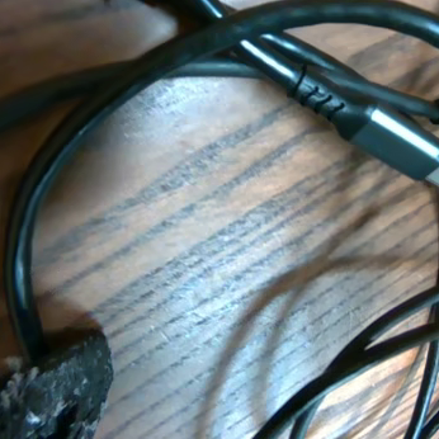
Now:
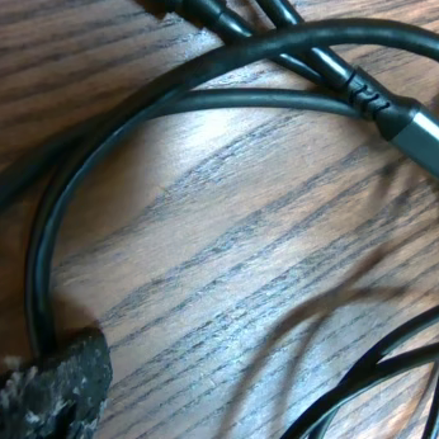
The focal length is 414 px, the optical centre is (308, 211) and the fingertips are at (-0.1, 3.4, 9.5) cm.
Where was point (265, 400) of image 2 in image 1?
[246, 379]
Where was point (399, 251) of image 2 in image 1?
[379, 216]
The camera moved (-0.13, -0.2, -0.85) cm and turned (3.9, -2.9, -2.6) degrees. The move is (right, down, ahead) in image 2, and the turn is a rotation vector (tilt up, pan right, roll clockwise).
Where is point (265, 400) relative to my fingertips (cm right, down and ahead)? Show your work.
Same point in image 1: (246, 379)
Lens distortion: small
Without the rotation = (246, 379) rotated by (-3.9, 2.9, 2.6) degrees = (257, 409)
Parallax in y = 409 − 400 = 9 px, too small to triangulate
Estimated depth ≈ 12.1 cm
Right of the camera = (x − centre x) × depth ÷ focal length = (265 − 308) × 12.1 ÷ 414 = -1.3 cm
Down from the camera = (y − centre y) × depth ÷ focal length = (400 − 211) × 12.1 ÷ 414 = 5.5 cm
From the fingertips = (right, down, depth) − fingertips = (-1.3, 5.5, 12.1) − (-0.1, 3.4, 9.5) = (-1.2, 2.1, 2.6) cm
Would closing now pinch that exact spot? no
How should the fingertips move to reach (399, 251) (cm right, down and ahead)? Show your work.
Same point in image 1: (379, 216)
Lens distortion: small
Without the rotation = (379, 216) rotated by (-3.9, 2.9, 2.6) degrees = (400, 248)
Parallax in y = 248 − 251 = -3 px, too small to triangulate
Estimated depth ≈ 12.4 cm
Right of the camera = (x − centre x) × depth ÷ focal length = (399 − 308) × 12.4 ÷ 414 = 2.7 cm
Down from the camera = (y − centre y) × depth ÷ focal length = (251 − 211) × 12.4 ÷ 414 = 1.2 cm
From the fingertips = (right, down, depth) − fingertips = (2.7, 1.2, 12.4) − (-0.1, 3.4, 9.5) = (2.8, -2.2, 2.9) cm
Would closing now pinch that exact spot? no
